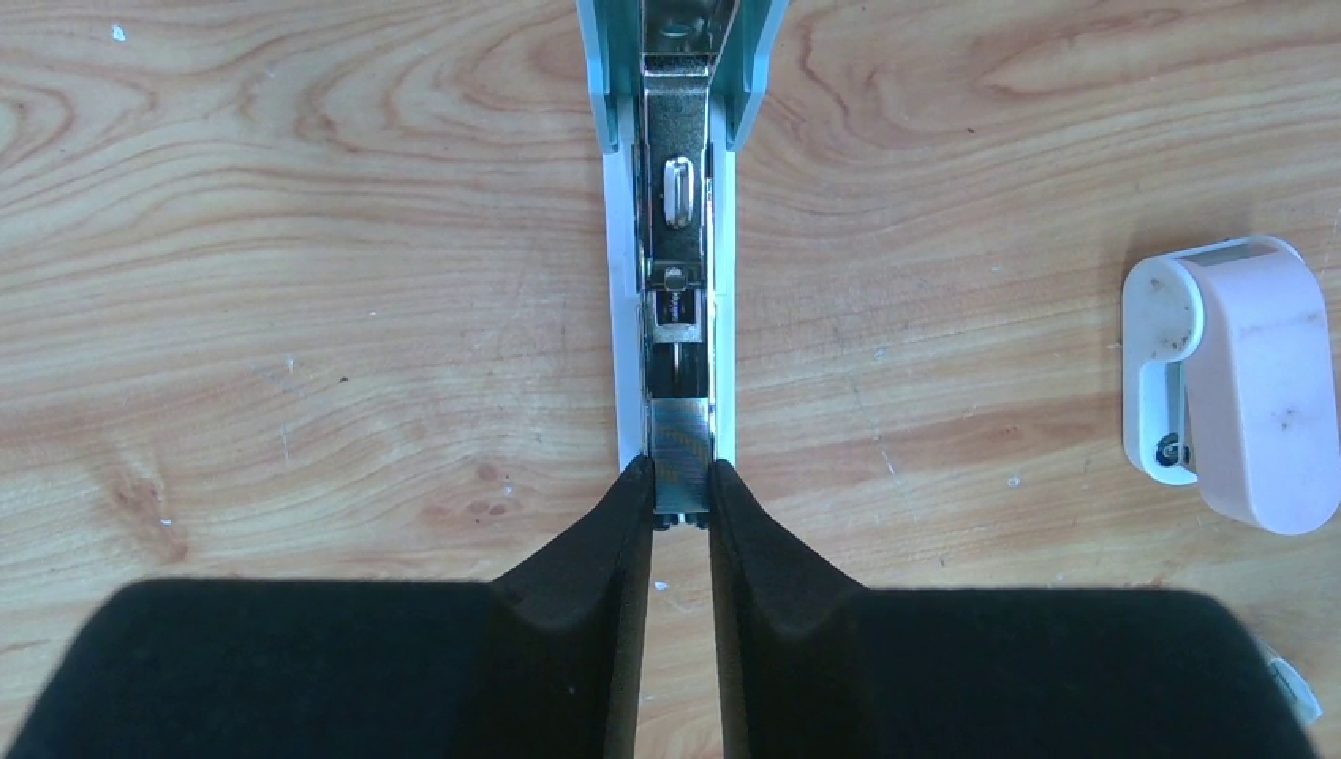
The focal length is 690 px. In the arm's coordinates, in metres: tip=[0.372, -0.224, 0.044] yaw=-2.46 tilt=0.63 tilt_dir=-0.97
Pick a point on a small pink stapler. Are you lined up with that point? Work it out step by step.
Small pink stapler: pixel (1226, 343)
Where the gripper would land, going straight down: (679, 471)
Offset right in the picture ~ 0.119 m
Offset up in the picture ~ 0.029 m
Picture right, in the arm's axes = (cos(yaw), sin(yaw)) = (cos(-2.46), sin(-2.46)) = (-0.777, -0.630)
Picture up, in the arm's axes = (-sin(yaw), cos(yaw)) = (0.630, -0.777)
Move = offset right * picture right + offset up * picture up = 0.119 * (-0.777, -0.630) + 0.029 * (0.630, -0.777) = (-0.074, -0.098) m
New position = tip + move = (0.372, -0.224) + (-0.074, -0.098) = (0.298, -0.322) m
Length of the move = sqrt((-0.074)**2 + (-0.098)**2) = 0.123 m
Lined up (within 0.02 m)? 0.123 >= 0.02, so no
